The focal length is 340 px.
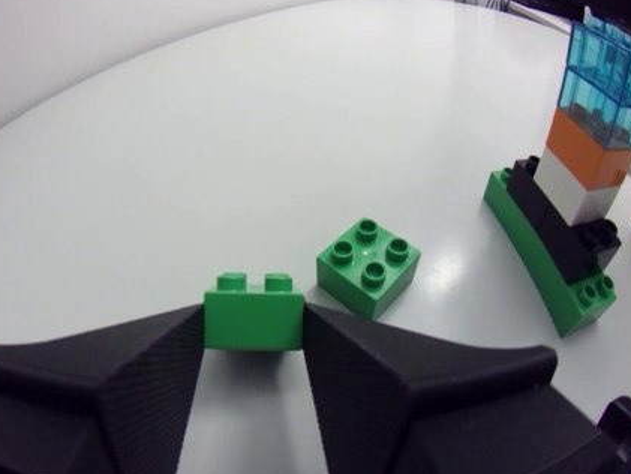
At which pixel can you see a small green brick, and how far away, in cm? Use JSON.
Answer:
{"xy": [255, 302], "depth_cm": 10.4}

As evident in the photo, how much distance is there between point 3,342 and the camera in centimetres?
11.9

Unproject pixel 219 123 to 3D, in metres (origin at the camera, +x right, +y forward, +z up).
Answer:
(-0.075, 0.255, 0.091)

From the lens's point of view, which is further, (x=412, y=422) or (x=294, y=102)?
(x=294, y=102)

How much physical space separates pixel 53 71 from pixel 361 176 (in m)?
0.542

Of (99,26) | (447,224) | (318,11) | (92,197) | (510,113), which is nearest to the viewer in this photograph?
(447,224)

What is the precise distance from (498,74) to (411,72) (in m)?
0.121

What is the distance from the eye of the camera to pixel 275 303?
0.105 meters

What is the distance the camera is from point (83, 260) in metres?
0.161

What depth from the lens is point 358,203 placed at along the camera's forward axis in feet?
0.609

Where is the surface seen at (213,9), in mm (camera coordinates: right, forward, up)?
(-181, 539, 447)

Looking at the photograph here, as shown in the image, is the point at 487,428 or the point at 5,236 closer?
the point at 487,428

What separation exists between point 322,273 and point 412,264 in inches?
1.49

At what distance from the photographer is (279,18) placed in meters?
0.535

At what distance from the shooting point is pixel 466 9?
2.109 feet

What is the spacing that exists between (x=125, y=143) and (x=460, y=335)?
0.278m

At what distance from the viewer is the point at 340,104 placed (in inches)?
10.53

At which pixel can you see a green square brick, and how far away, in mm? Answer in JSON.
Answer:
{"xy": [366, 266], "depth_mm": 128}

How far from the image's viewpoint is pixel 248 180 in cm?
20.2
